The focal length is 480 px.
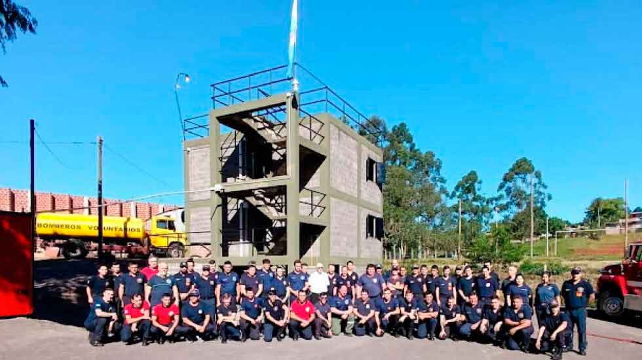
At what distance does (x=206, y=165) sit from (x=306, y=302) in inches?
424

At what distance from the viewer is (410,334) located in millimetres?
11117

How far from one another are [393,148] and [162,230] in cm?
2711

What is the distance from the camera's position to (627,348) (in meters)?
10.2

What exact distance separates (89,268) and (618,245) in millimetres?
58413

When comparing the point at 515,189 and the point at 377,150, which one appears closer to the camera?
the point at 377,150

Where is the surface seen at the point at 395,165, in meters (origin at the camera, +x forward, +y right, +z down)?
(46.06, 7.15, -1.36)

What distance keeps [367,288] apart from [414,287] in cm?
115

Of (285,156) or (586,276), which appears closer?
(285,156)

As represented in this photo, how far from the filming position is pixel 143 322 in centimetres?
984

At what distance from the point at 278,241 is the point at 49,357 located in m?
9.85

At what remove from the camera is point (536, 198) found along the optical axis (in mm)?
70250

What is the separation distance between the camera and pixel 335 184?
18.8m

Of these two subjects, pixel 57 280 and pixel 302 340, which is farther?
pixel 57 280

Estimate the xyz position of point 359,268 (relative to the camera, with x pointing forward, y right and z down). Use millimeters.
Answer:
(20844, 1697, 3865)

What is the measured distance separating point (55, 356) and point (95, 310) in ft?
4.04

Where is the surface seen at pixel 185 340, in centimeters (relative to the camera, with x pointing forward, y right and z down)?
(1030, -292, 346)

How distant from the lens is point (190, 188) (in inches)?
812

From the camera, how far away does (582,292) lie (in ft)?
32.6

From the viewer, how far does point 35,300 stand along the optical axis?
14422 mm

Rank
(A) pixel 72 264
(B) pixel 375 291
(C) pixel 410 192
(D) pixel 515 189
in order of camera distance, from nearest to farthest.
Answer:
(B) pixel 375 291 → (A) pixel 72 264 → (C) pixel 410 192 → (D) pixel 515 189

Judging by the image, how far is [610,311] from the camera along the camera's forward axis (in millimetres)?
13938

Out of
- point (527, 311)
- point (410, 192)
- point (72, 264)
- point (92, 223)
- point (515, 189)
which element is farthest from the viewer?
point (515, 189)
